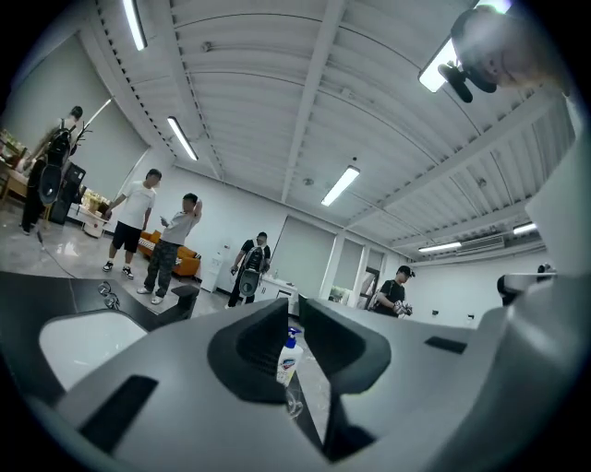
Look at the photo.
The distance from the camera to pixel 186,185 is 11 feet.
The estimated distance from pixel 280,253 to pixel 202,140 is 10 feet.
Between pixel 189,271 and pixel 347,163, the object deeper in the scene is pixel 189,271.
